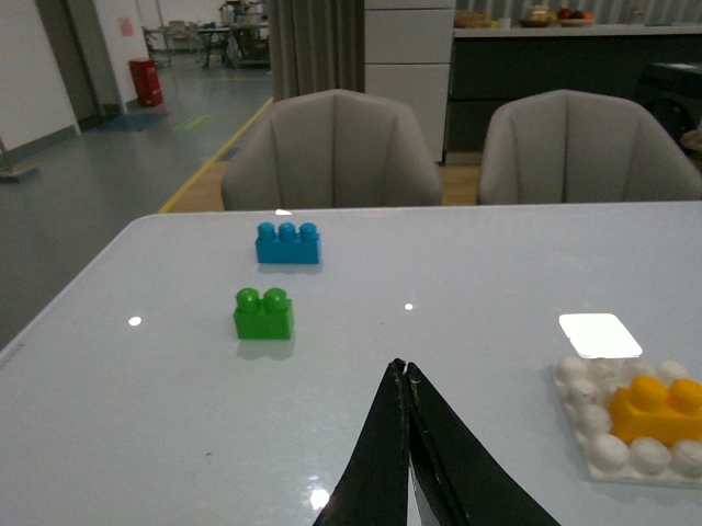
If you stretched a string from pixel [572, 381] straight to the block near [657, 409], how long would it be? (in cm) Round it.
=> 8 centimeters
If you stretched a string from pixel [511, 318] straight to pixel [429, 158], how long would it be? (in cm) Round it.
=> 49 centimeters
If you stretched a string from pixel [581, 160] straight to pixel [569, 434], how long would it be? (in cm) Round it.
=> 76 centimeters
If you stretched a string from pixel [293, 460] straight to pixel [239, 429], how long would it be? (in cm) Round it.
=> 7 centimeters
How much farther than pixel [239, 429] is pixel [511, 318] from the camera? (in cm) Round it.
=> 14 centimeters
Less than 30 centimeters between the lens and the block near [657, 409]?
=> no
